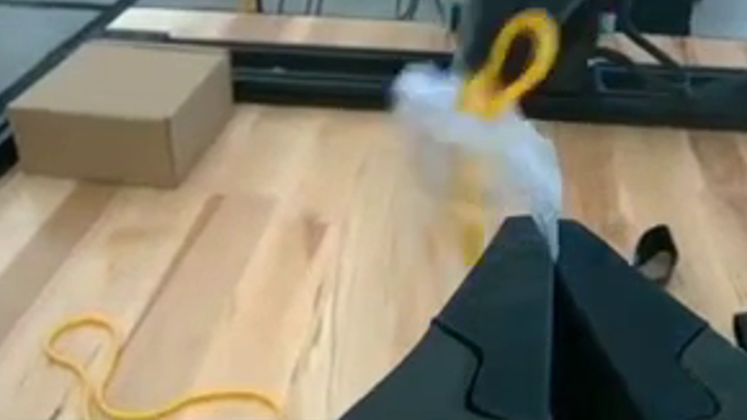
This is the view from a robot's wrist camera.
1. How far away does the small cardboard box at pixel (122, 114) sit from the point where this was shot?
The camera is 510 millimetres from the small cardboard box at pixel (122, 114).
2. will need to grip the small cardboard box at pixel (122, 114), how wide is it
130 millimetres or so.
